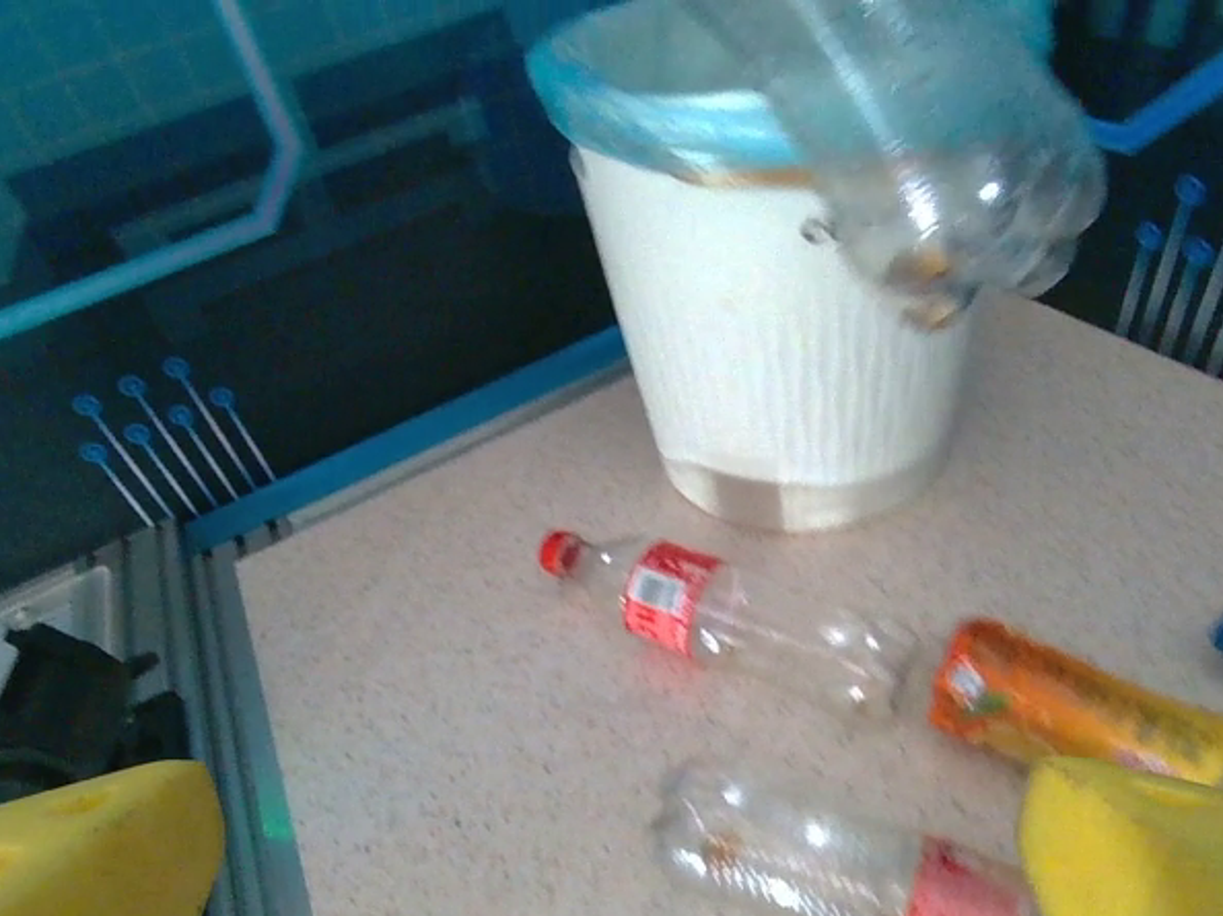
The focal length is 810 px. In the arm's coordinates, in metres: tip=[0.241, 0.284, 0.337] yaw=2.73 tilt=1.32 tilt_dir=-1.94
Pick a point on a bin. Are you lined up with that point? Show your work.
Bin: pixel (799, 406)
Spot straight below the gripper: below the image
Error right in the image ≈ 0.076 m
Error up in the image ≈ 0.338 m
Image right, in the arm's axes = (cos(yaw), sin(yaw)) = (cos(2.73), sin(2.73)) = (-0.916, 0.400)
Image up, in the arm's axes = (-sin(yaw), cos(yaw)) = (-0.400, -0.916)
Move = error right · image right + error up · image up = 0.076 · (-0.916, 0.400) + 0.338 · (-0.400, -0.916) = (-0.205, -0.279) m
New position = tip + move = (0.241, 0.284) + (-0.205, -0.279) = (0.036, 0.005) m
Length of the move = √((-0.205)² + (-0.279)²) = 0.346 m
Lined up (within 0.02 m)? 0.346 ≥ 0.02, so no
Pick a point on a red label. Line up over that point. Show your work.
Red label: pixel (672, 575)
Spot straight below the gripper: below the image
Error right in the image ≈ -0.009 m
Error up in the image ≈ 0.279 m
Image right, in the arm's axes = (cos(yaw), sin(yaw)) = (cos(2.73), sin(2.73)) = (-0.916, 0.400)
Image up, in the arm's axes = (-sin(yaw), cos(yaw)) = (-0.400, -0.916)
Move = error right · image right + error up · image up = -0.009 · (-0.916, 0.400) + 0.279 · (-0.400, -0.916) = (-0.103, -0.259) m
New position = tip + move = (0.241, 0.284) + (-0.103, -0.259) = (0.138, 0.025) m
Length of the move = √((-0.103)² + (-0.259)²) = 0.279 m
Lined up before moving (within 0.02 m)? 0.279 ≥ 0.02, so no
